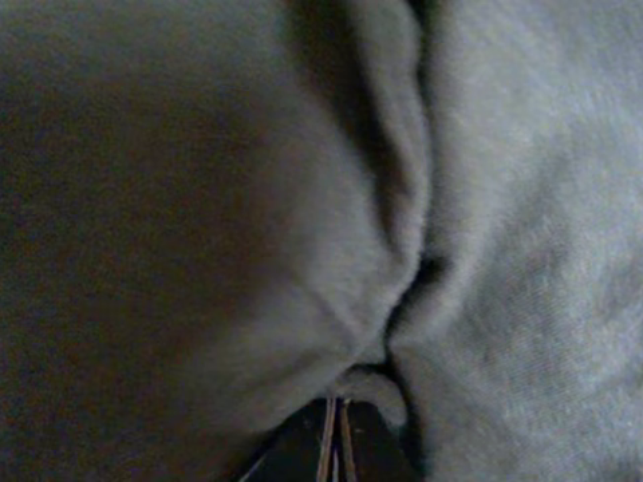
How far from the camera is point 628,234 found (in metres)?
0.105

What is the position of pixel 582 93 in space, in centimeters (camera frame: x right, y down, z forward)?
(6.1, -3.5, 9.9)

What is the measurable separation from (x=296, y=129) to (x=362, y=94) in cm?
1.5

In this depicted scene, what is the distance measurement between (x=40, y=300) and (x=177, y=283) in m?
0.025

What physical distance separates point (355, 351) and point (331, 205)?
3.2 centimetres

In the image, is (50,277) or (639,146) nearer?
(50,277)

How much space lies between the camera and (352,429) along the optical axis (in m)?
0.068

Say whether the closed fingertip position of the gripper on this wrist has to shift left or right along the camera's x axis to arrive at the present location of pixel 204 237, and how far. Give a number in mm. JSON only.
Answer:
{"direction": "left", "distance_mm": 25}

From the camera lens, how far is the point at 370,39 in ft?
0.278

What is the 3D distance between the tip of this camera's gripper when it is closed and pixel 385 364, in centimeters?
1.4

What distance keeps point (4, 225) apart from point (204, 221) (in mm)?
35

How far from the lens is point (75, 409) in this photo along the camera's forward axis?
0.281 ft

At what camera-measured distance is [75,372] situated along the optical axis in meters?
0.085

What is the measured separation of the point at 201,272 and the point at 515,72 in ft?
0.258

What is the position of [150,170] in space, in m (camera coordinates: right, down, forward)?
(-0.032, -0.013, 0.082)

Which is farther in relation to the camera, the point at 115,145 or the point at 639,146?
the point at 639,146

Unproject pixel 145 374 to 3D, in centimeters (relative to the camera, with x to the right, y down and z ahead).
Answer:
(-3.4, 2.6, 8.6)

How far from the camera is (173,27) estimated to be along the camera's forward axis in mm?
79

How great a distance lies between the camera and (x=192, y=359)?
8.7cm

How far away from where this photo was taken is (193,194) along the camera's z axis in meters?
0.084

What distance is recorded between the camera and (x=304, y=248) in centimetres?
8.8

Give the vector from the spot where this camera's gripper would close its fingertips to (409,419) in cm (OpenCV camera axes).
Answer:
(1.8, 0.8, 0.6)
